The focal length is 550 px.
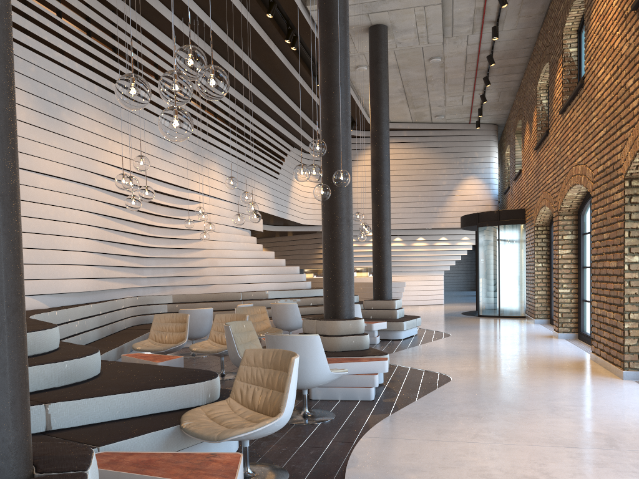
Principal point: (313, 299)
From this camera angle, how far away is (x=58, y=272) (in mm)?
6792

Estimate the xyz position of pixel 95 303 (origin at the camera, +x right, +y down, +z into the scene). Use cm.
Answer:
(-308, 6, 777)

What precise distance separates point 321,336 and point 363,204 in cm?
1287

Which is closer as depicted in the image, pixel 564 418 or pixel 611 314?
pixel 564 418

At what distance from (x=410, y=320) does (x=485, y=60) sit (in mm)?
6892

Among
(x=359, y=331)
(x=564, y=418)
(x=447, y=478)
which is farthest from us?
(x=359, y=331)

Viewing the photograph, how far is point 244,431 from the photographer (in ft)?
9.94

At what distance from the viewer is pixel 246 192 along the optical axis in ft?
24.9

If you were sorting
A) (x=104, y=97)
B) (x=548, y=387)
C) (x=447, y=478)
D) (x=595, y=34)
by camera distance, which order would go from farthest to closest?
(x=104, y=97), (x=595, y=34), (x=548, y=387), (x=447, y=478)

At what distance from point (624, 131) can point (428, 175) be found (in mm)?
12799

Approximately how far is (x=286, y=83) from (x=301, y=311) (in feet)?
18.2

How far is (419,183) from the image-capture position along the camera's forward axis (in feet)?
60.9

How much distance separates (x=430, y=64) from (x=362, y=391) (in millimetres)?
10265

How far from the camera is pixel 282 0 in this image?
945 centimetres

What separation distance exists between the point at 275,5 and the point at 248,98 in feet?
11.8

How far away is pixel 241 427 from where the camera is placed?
3236 millimetres

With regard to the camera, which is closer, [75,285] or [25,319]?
[25,319]

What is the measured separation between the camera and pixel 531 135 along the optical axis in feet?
41.7

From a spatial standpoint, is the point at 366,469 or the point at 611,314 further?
the point at 611,314

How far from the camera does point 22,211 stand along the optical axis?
6.24 metres

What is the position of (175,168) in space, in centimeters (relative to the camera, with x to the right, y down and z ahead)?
(-243, -230, 973)

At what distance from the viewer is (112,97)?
7.92 metres

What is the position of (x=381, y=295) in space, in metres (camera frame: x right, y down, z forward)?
(1.34, -0.06, 10.79)
